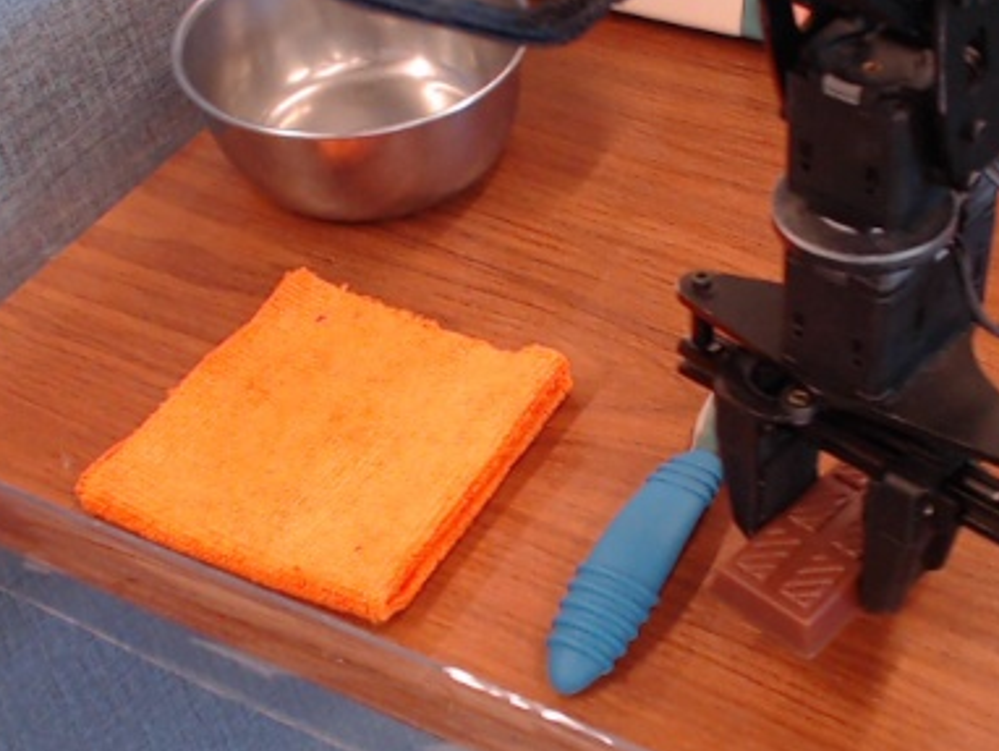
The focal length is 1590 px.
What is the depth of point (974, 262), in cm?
37.1
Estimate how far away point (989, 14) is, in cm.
30.6
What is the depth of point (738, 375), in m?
0.393
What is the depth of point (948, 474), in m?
0.366
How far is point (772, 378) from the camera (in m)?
0.398
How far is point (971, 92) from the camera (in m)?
0.313
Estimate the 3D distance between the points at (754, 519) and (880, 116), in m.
0.134
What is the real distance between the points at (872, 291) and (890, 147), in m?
0.036
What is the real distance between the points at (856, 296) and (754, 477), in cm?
7.4
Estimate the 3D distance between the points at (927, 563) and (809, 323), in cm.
8.2
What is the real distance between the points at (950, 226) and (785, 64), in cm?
4.9
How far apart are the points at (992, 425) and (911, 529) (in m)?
0.033
